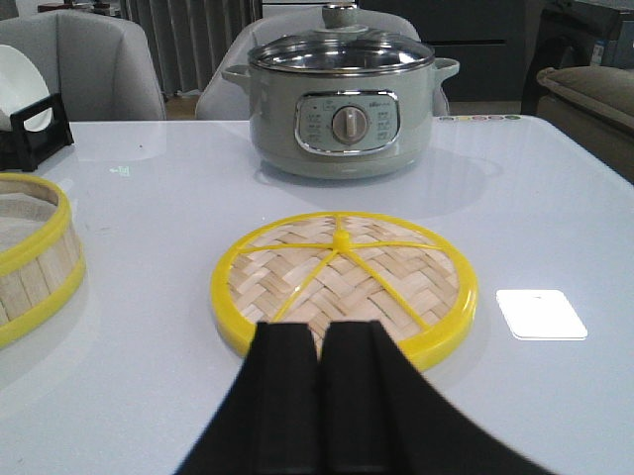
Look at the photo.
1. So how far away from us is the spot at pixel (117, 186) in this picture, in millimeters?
625 mm.
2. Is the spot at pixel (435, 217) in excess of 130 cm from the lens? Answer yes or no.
No.
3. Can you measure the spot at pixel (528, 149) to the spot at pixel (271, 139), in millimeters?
379 mm.
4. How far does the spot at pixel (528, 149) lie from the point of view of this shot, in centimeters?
71 cm.
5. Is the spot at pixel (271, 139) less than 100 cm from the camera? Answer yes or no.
Yes.
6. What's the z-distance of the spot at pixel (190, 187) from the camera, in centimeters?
62 cm.
